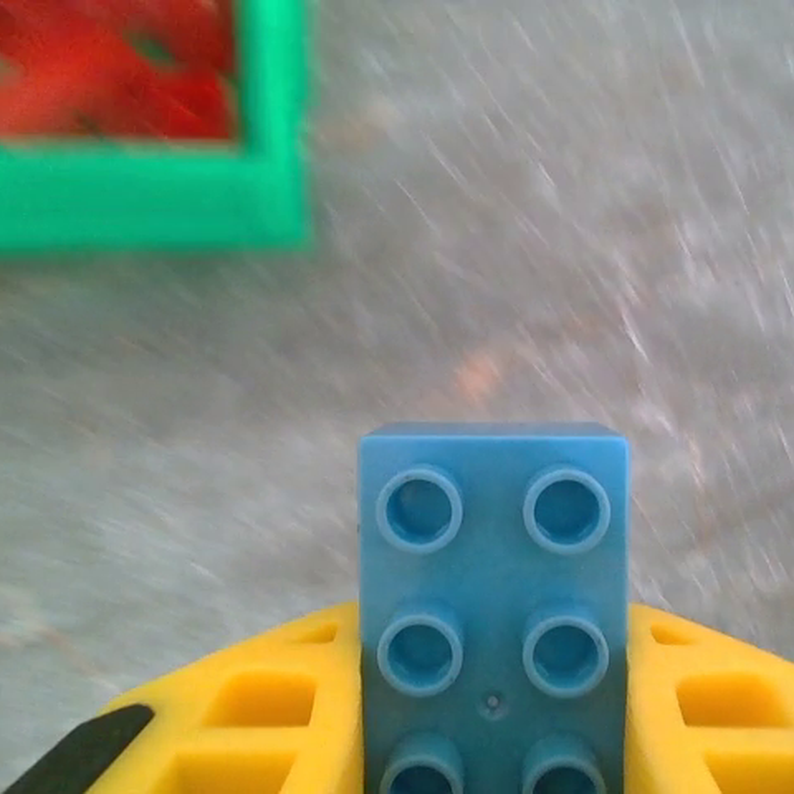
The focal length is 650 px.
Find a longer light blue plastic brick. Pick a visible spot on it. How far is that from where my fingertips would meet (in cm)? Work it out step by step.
Where the fingertips would meet: at (493, 639), depth ≈ 9.4 cm
Longer light blue plastic brick: at (495, 525), depth ≈ 7.2 cm
Forward = object depth - fingertip depth = 7.2 - 9.4 = -2.2 cm
Right of the fingertips ≈ 0.0 cm
Down from the fingertips ≈ -2.1 cm
Distance = sqrt(forward^2 + right^2 + down^2) = sqrt((-2.2)^2 + 0.0^2 + (-2.1)^2) = 3.0 cm
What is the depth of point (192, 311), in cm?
21.5
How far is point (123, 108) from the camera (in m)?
0.193
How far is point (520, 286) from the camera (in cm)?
23.7
